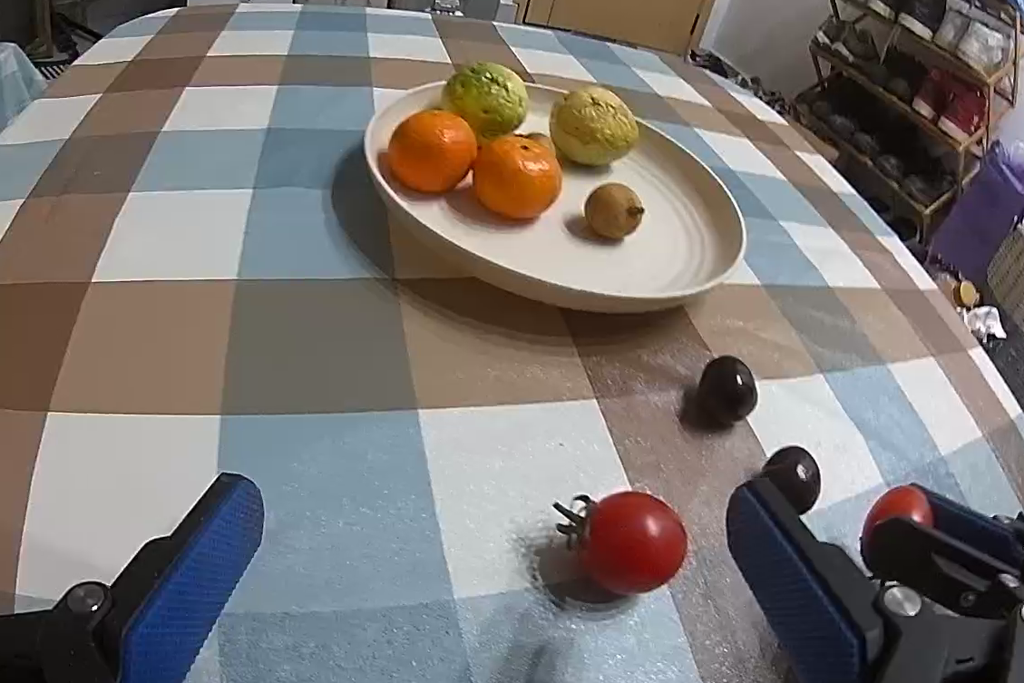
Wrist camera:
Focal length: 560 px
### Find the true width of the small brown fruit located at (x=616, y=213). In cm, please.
3.1

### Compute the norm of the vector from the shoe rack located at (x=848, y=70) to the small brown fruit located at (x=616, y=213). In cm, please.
190.4

